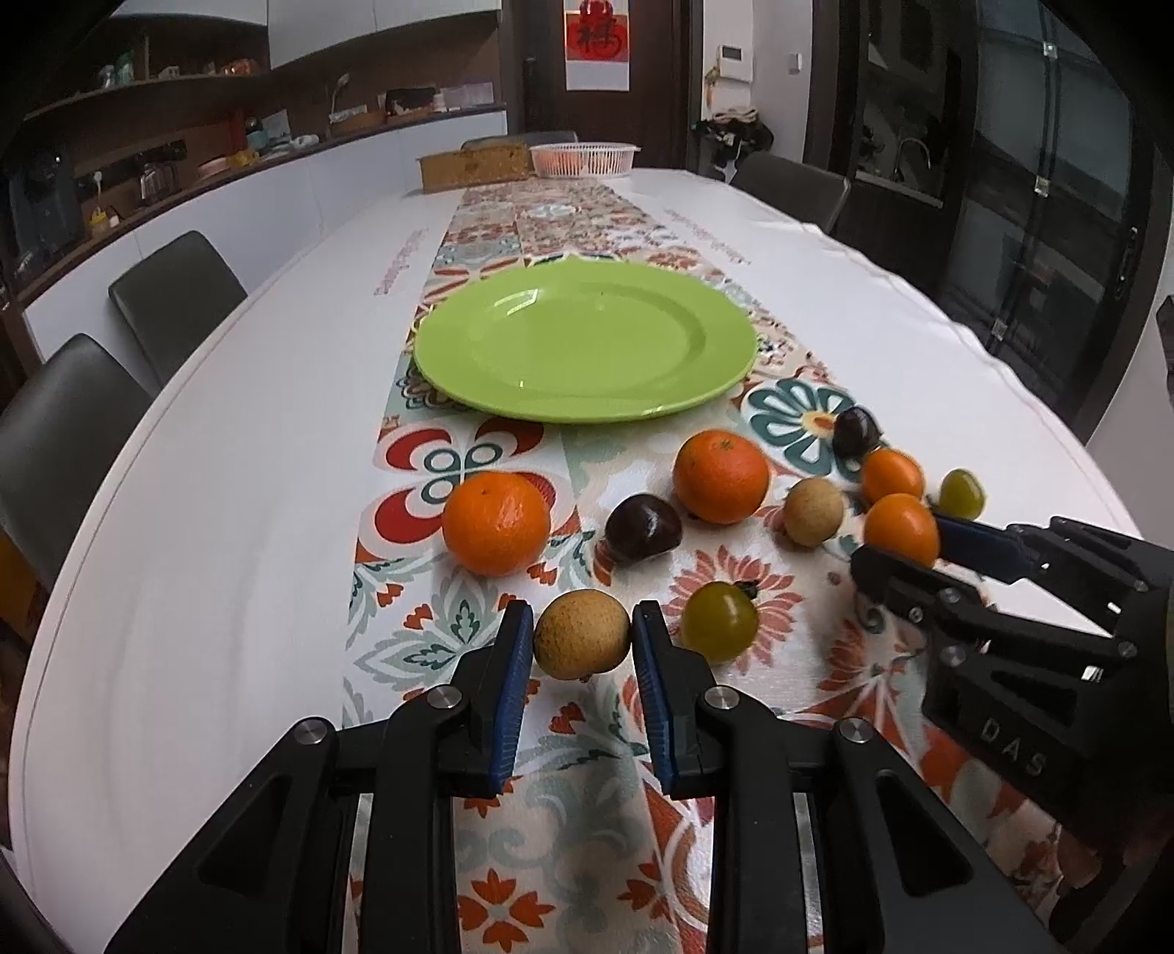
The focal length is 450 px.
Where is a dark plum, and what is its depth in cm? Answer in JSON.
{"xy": [643, 527], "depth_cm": 16.2}
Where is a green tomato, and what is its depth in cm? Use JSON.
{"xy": [720, 621], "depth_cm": 13.2}
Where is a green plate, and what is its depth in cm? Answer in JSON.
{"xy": [470, 353], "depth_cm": 26.4}
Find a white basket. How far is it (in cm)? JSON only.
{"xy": [584, 158], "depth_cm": 82.3}
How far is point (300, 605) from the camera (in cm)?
16.1
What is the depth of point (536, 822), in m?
0.111
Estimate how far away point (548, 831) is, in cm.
10.9
